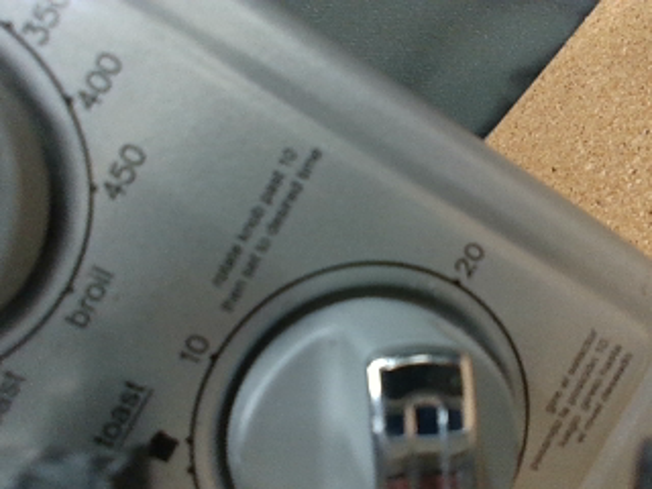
The photo places the surface at (x=595, y=310) at a depth of 83 mm.
The estimated distance from the surface at (x=483, y=263) to the surface at (x=443, y=432) is 24 mm.
The distance between the camera and the surface at (x=443, y=432) comes out to 63 mm.
The surface at (x=39, y=123) appears at a camera distance of 66 mm.
Measured from the camera, the closer of the surface at (x=571, y=70) and the surface at (x=310, y=37) is the surface at (x=310, y=37).
The surface at (x=125, y=104) sits 67 mm from the camera.
Seen from the camera, the surface at (x=483, y=263) lies at a depth of 78 mm.
